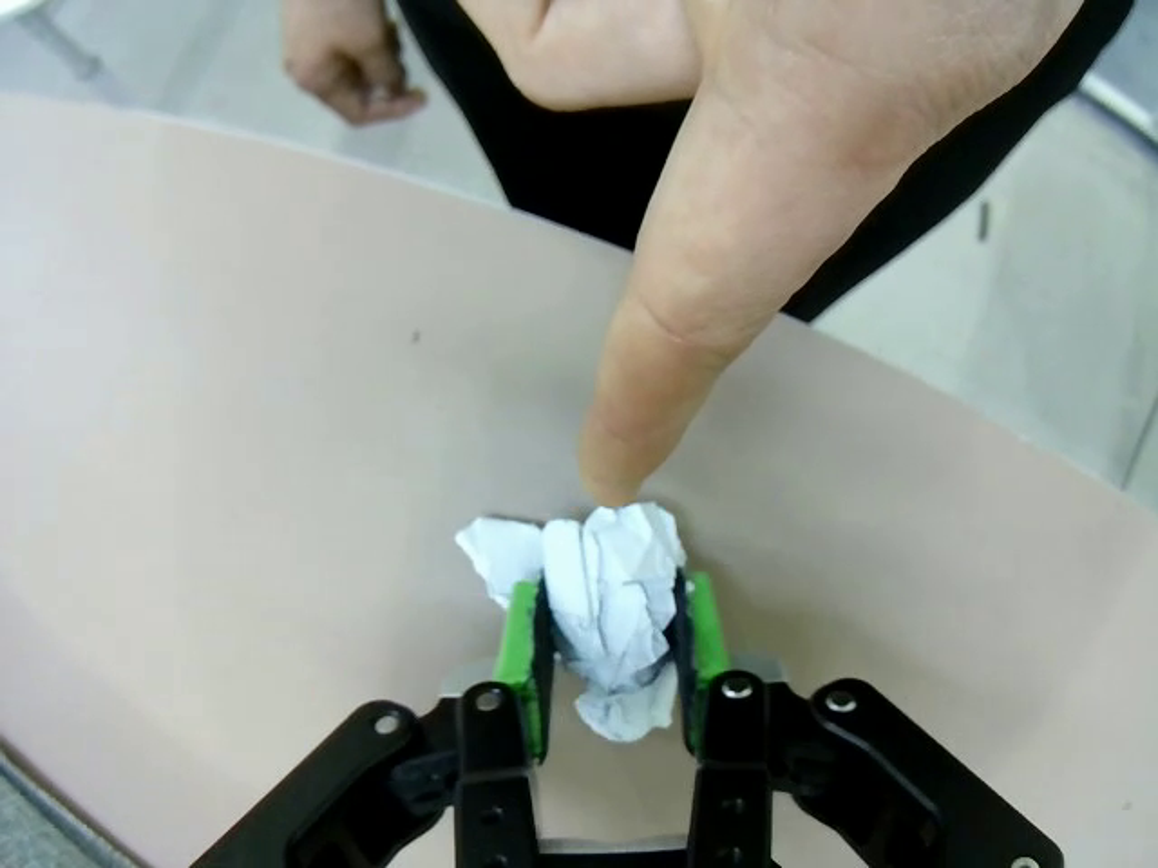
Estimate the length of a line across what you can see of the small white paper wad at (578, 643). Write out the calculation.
Physical size ≈ 5.1 cm
Endpoints: (567, 520), (586, 724)
Apparent size = √((586 - 567)² + (724 - 520)²) = 205 px
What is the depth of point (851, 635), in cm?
16.7
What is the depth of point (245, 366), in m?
0.193
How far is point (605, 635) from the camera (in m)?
0.148
